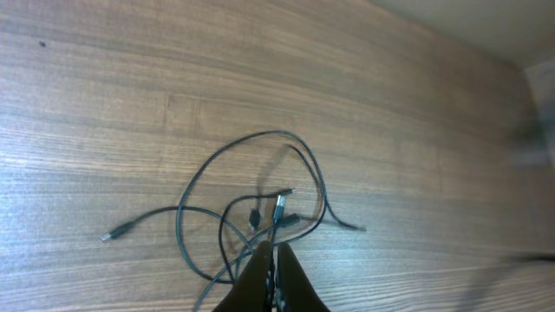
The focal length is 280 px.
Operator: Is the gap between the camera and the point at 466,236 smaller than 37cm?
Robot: No.
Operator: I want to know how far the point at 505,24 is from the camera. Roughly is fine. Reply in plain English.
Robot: I'd say 64cm.
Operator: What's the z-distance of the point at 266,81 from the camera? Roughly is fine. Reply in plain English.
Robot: Maybe 40cm.
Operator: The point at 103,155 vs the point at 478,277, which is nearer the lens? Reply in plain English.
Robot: Looks like the point at 103,155.
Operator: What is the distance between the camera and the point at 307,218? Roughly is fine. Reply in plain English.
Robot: Approximately 37cm.
